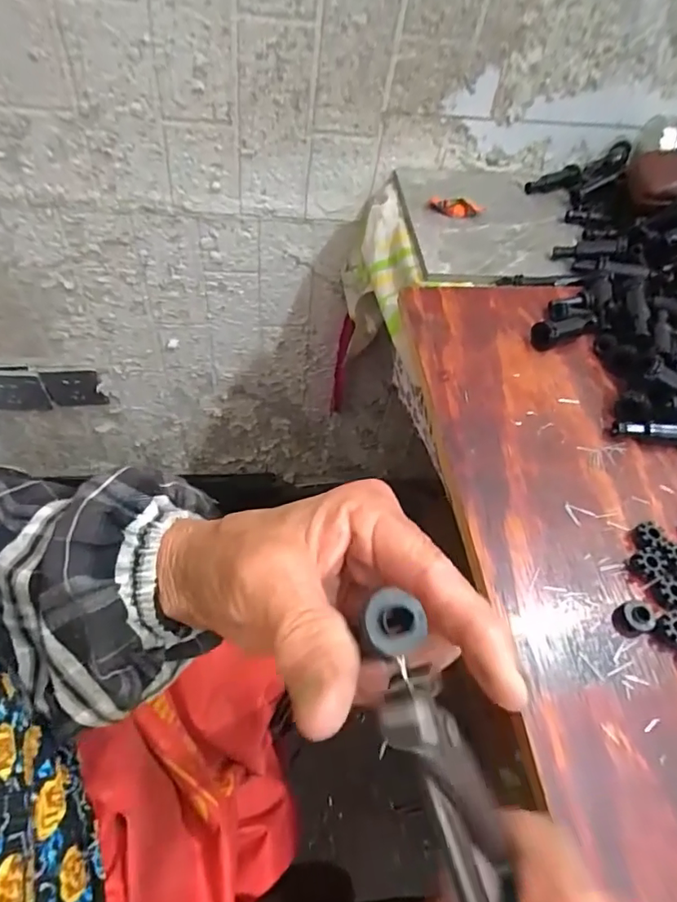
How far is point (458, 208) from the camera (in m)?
0.54
